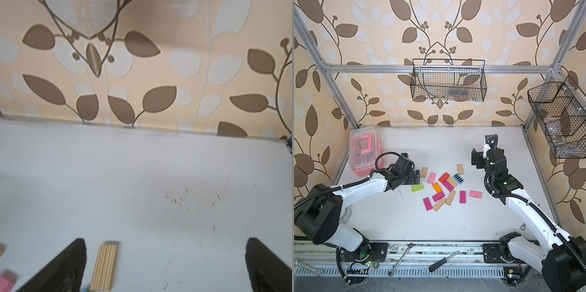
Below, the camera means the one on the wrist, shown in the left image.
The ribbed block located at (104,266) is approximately 35mm in width.
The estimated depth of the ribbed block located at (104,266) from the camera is 291mm.
